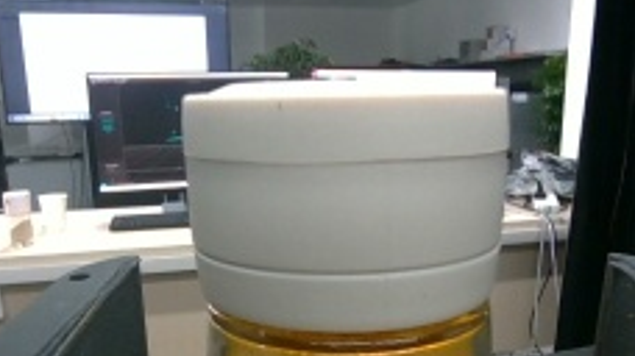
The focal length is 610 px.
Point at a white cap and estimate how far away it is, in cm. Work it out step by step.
Pixel: (346, 171)
Endpoints: (346, 82), (346, 329)
Apparent size = 329 − 82 = 247 px
Actual size ≈ 2.9 cm
Depth = focal length × actual size / apparent size = 610 × 2.9 / 247 = 7.2 cm
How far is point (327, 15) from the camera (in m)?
4.678
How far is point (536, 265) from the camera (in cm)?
161.8
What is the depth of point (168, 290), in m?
1.398
